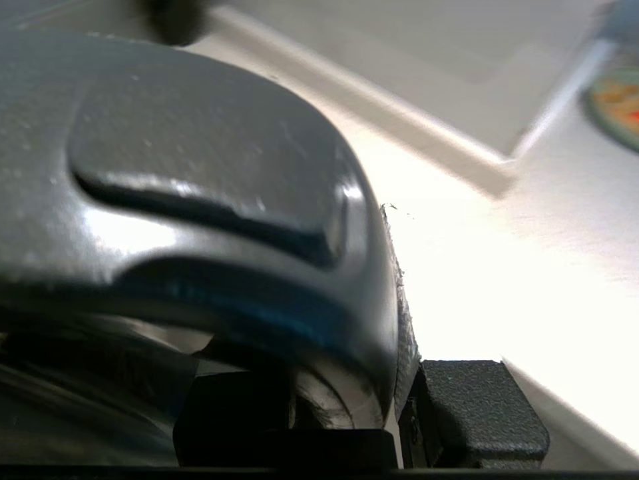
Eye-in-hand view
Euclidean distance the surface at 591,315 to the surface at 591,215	15.9 cm
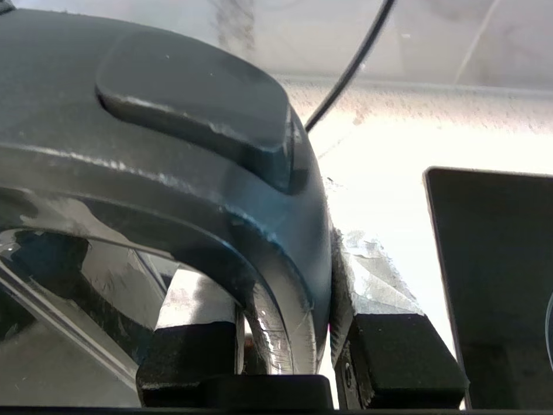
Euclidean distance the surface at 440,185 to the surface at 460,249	6.6 cm
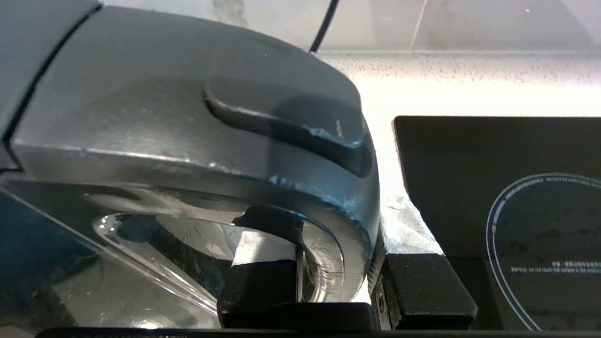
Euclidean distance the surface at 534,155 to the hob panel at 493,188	7.2 cm
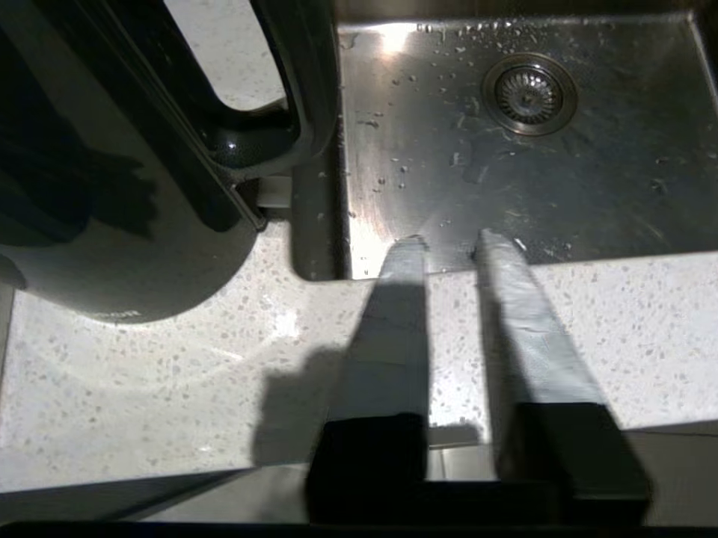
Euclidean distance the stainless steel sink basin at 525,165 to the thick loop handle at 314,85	44.2 cm
